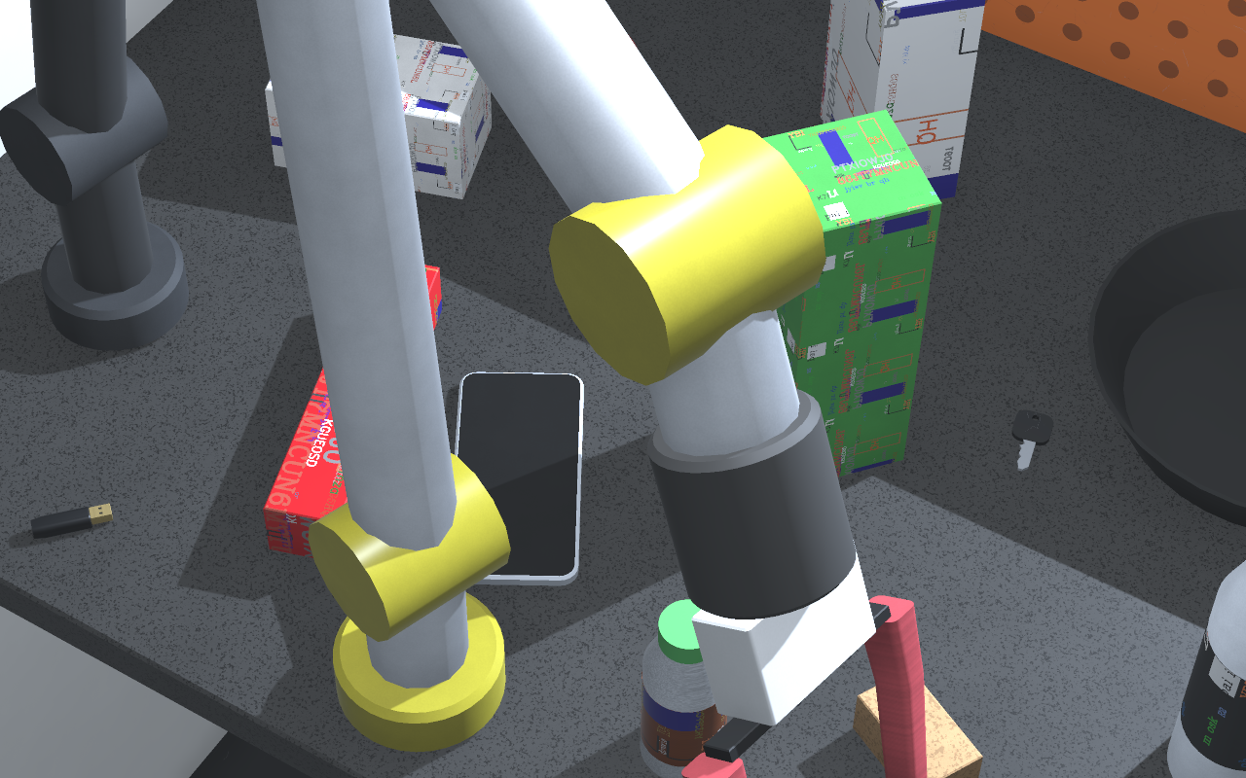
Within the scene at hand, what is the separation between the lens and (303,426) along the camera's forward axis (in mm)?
1432

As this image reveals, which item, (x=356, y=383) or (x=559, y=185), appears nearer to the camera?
(x=559, y=185)

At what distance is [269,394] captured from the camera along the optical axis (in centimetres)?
149.8

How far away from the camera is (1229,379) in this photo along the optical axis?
150.8cm

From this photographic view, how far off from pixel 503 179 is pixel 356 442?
0.462 meters

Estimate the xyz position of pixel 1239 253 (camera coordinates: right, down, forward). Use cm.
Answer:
(37.5, -8.3, 154.9)

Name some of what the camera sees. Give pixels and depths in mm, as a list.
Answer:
- phone (528, 467): 1454 mm
- key (1031, 434): 1481 mm

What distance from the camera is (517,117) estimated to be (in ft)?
3.003

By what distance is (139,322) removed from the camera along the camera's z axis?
4.927 feet

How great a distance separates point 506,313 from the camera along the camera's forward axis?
5.058 feet

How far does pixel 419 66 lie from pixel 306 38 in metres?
0.577

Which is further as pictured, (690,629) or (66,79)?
(66,79)

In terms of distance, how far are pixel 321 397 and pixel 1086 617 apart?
44.6cm

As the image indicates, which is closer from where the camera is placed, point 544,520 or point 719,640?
point 719,640

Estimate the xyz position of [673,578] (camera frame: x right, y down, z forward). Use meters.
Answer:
(0.028, 0.105, 1.414)

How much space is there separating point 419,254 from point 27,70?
0.583 metres

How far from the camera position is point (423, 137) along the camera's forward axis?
157.0 centimetres

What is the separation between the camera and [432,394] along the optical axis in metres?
1.179
